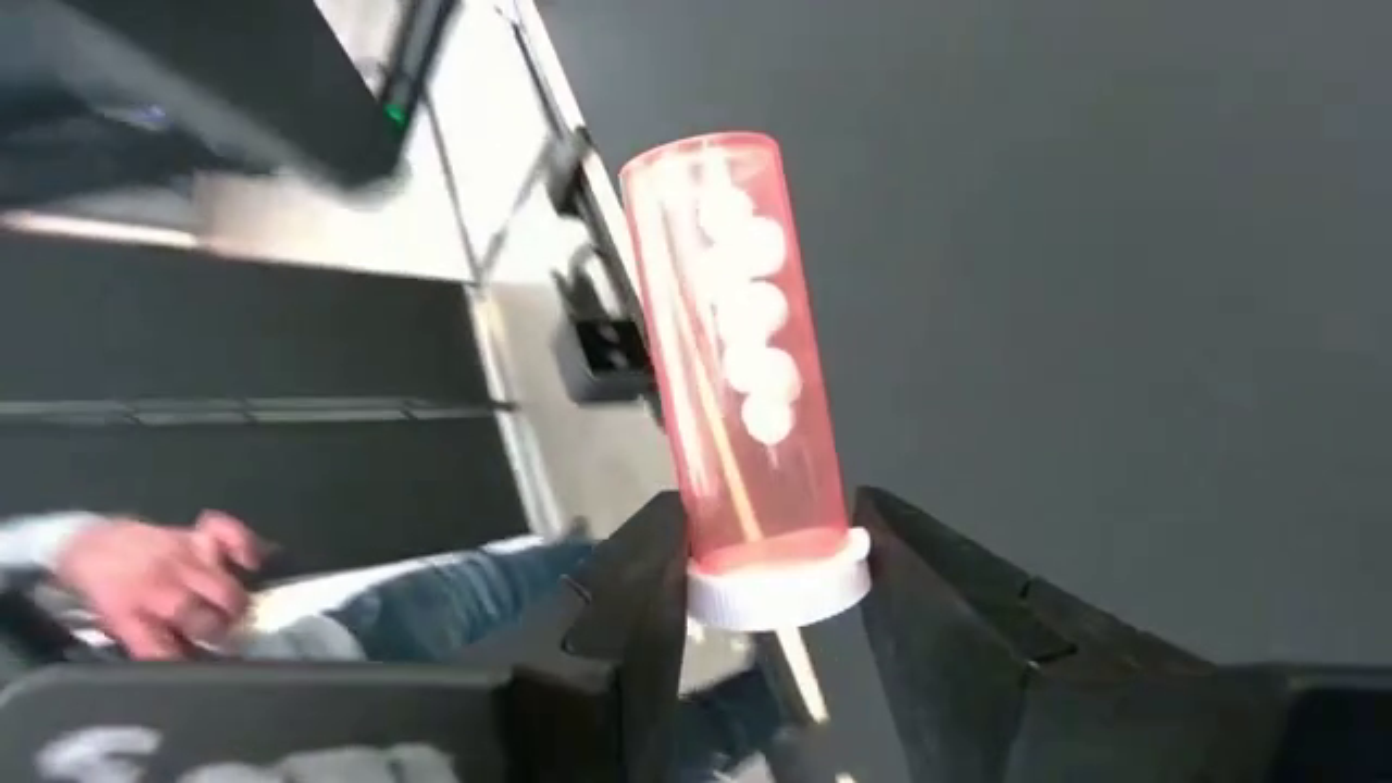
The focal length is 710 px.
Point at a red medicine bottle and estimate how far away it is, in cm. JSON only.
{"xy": [731, 373], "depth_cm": 9.7}
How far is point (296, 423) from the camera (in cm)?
194.0
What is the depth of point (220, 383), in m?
1.873
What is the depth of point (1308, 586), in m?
0.182
